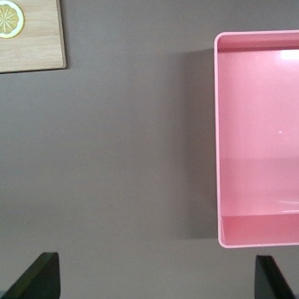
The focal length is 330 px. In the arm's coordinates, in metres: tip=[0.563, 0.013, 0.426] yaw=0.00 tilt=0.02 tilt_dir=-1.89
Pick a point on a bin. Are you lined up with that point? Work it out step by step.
Bin: at (296, 229)
Where the gripper would land: (175, 141)
Gap right in the picture ≈ 0.201 m
Gap up in the picture ≈ -0.142 m
Picture right, in the arm's axes = (cos(yaw), sin(yaw)) = (cos(0.00), sin(0.00)) = (1.000, 0.000)
Picture up, in the arm's axes = (-sin(yaw), cos(yaw)) = (0.000, 1.000)
Move = gap right × picture right + gap up × picture up = 0.201 × (1.000, 0.000) + (-0.142) × (0.000, 1.000) = (0.201, -0.142) m
Target = tip + move = (0.563, 0.013) + (0.201, -0.142) = (0.764, -0.129) m
Distance to move = √(0.201² + (-0.142)²) = 0.246 m
Lined up (within 0.02 m)? 0.246 ≥ 0.02, so no
